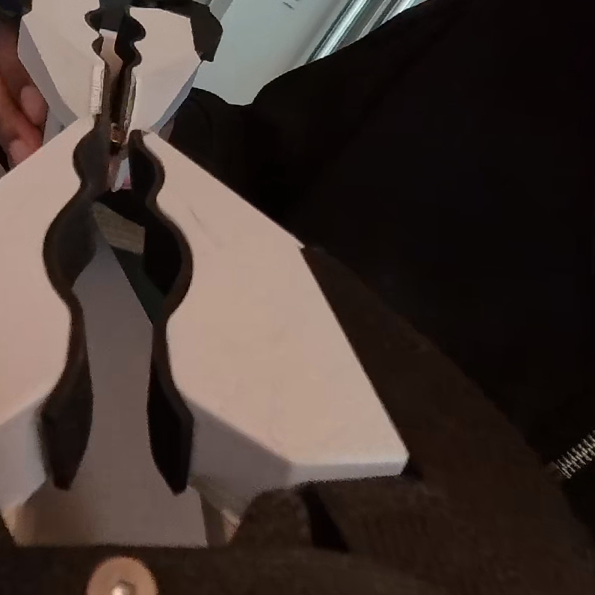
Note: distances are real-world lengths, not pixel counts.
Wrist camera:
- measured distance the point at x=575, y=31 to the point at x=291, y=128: 16 centimetres
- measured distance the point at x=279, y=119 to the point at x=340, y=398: 35 centimetres
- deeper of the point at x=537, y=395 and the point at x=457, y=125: the point at x=457, y=125
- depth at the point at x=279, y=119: 40 centimetres
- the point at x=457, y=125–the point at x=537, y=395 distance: 13 centimetres
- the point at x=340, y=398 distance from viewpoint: 8 centimetres
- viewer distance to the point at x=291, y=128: 39 centimetres
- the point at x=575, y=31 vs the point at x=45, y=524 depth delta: 9 centimetres
